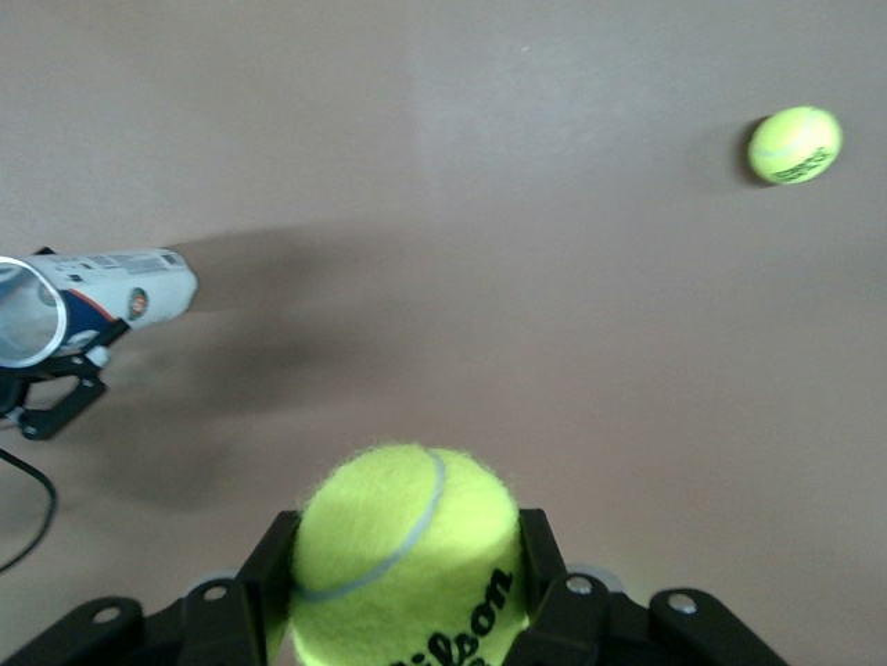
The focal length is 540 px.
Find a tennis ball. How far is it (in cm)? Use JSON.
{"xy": [408, 562], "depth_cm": 12.2}
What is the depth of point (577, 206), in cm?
54.3
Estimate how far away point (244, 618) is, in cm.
10.3
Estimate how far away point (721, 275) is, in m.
0.57
